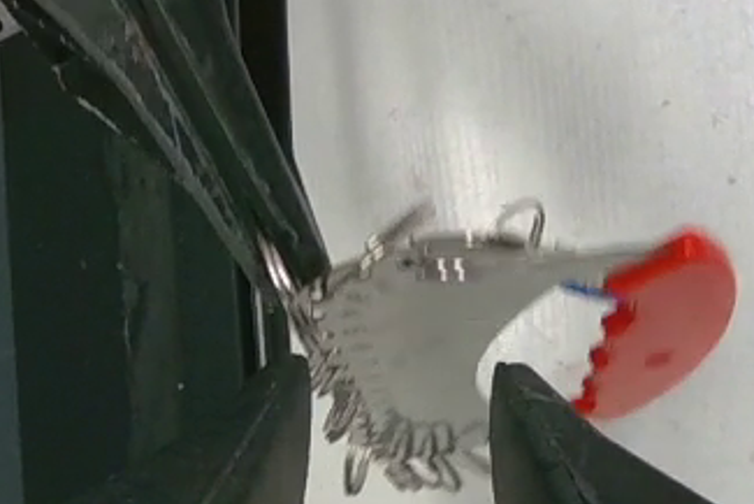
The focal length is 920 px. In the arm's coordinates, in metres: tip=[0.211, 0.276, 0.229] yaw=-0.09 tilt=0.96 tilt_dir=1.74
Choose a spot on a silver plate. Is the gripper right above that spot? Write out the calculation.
Silver plate: pixel (425, 335)
Where the gripper would land: (426, 376)
Offset right in the image ≈ 0.000 m
Offset up in the image ≈ 0.007 m
Image right, in the arm's axes = (cos(yaw), sin(yaw)) = (cos(-0.09), sin(-0.09)) = (0.996, -0.090)
Image up, in the arm's axes = (-sin(yaw), cos(yaw)) = (0.090, 0.996)
Move = offset right × image right + offset up × image up = 0.000 × (0.996, -0.090) + 0.007 × (0.090, 0.996) = (0.001, 0.007) m
Target = tip + move = (0.211, 0.276) + (0.001, 0.007) = (0.212, 0.283) m
Length of the move = √(0.001² + 0.007²) = 0.007 m
Lined up (within 0.02 m)? 0.007 < 0.02, so yes
